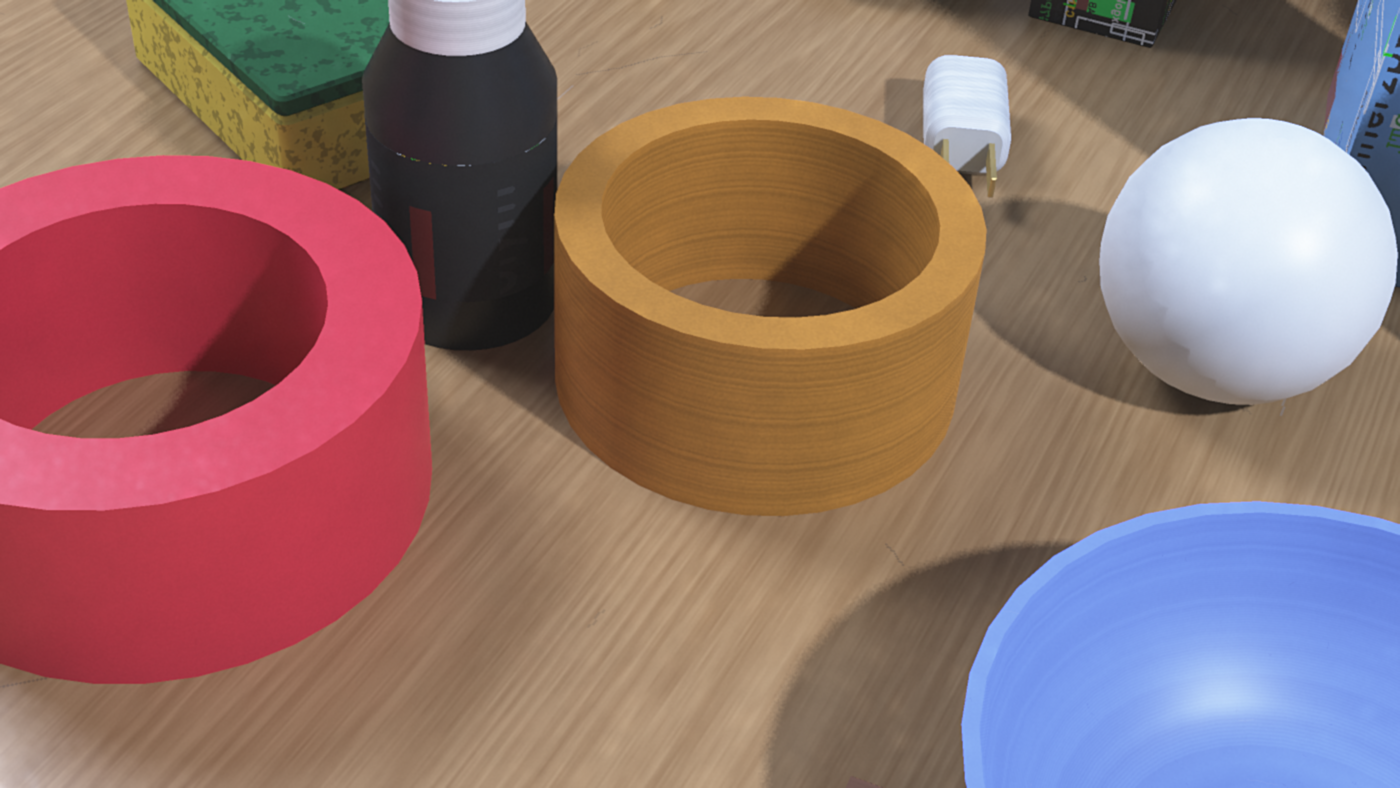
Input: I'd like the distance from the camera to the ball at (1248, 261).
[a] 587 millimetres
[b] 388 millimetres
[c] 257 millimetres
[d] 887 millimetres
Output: [b]
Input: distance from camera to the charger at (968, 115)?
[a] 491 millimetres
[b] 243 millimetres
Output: [a]
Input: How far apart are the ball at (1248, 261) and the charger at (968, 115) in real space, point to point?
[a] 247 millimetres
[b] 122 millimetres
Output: [b]
